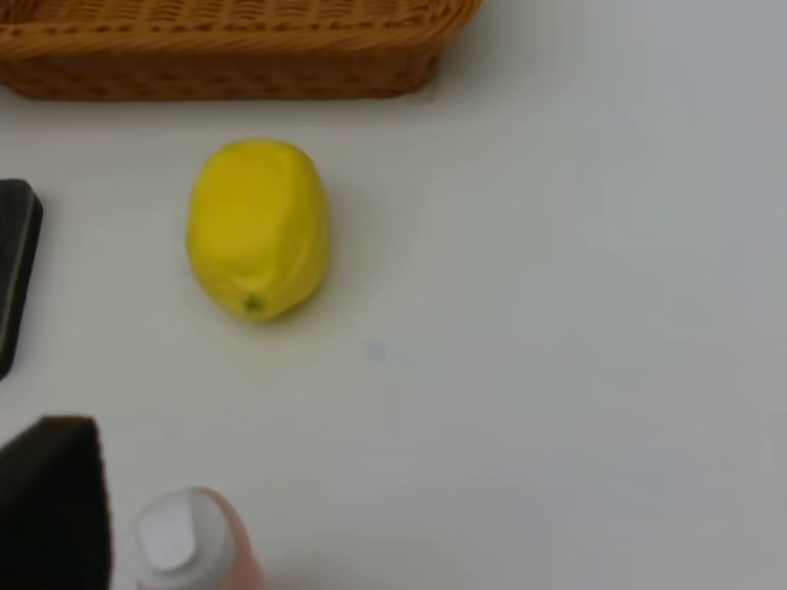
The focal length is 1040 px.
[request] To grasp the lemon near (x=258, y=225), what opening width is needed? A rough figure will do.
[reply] 6 centimeters.
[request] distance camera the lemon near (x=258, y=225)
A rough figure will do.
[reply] 42 centimeters.
